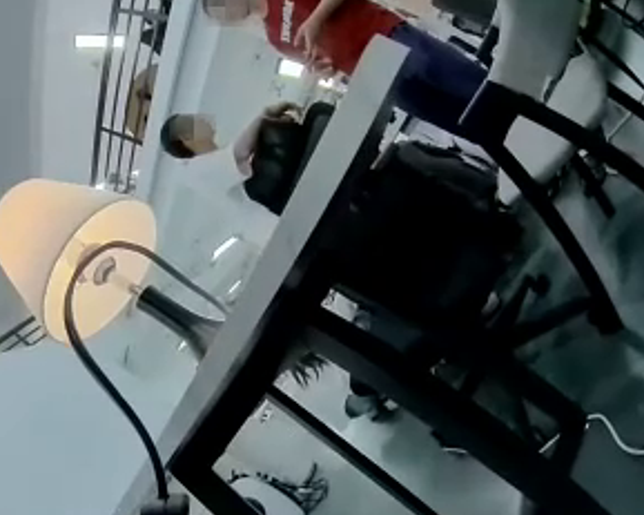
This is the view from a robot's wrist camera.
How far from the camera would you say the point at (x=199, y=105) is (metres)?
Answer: 3.076 metres
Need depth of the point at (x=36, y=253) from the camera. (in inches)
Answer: 10.5 inches
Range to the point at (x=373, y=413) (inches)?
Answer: 66.9 inches
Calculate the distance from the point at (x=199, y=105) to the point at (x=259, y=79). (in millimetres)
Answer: 1212 millimetres
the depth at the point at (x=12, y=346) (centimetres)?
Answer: 296.5 centimetres
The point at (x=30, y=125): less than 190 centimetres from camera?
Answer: no
